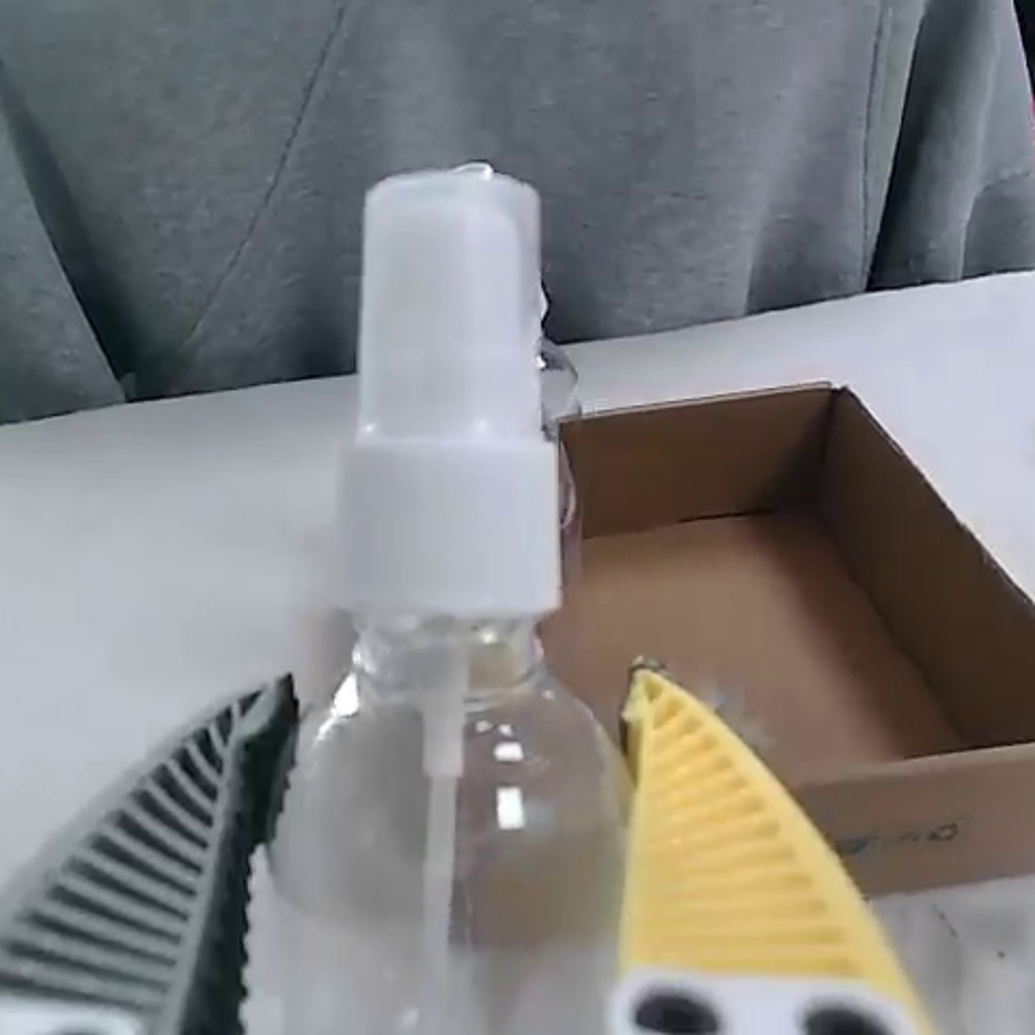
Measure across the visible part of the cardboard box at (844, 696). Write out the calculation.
Real size ≈ 17.8 cm
Edges: (604, 415), (998, 876)
Size in the image = √((998 - 604)² + (876 - 415)²) = 606 px
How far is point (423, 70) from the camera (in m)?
0.434
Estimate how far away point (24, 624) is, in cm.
37.0
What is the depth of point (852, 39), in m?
0.444
